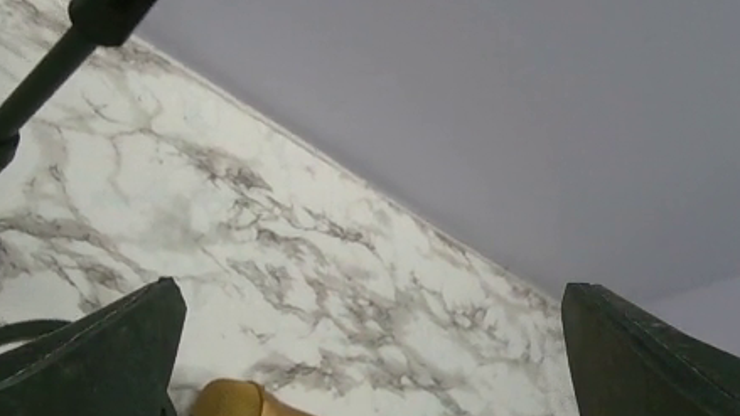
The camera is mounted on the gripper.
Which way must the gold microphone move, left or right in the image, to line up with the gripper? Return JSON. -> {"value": "right"}
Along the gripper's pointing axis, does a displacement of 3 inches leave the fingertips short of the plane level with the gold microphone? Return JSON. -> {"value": true}
